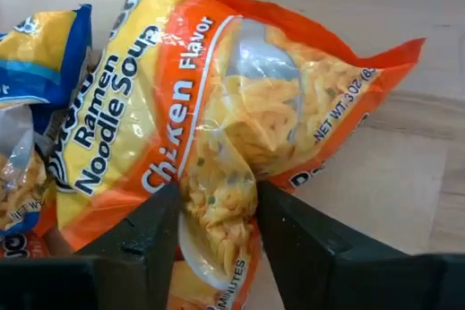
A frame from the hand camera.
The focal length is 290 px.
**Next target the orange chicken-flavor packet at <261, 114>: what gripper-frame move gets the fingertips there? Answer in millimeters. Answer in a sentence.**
The fingertips need to go 9 millimetres right, 34 millimetres up and 6 millimetres back.

